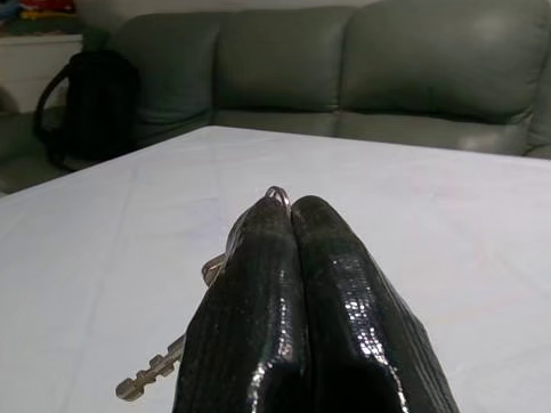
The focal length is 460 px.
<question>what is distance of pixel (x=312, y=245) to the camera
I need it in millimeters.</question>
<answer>Close to 75 mm.</answer>
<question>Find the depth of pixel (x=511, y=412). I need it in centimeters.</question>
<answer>That's 25.5 cm.</answer>
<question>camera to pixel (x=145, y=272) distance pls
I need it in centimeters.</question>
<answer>Around 39.3 cm.</answer>
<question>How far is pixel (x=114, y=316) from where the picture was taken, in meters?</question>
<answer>The depth is 0.334 m.</answer>
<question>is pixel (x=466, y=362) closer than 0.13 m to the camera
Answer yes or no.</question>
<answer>no</answer>
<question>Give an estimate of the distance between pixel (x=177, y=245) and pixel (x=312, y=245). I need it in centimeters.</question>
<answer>About 37.5 cm apart.</answer>
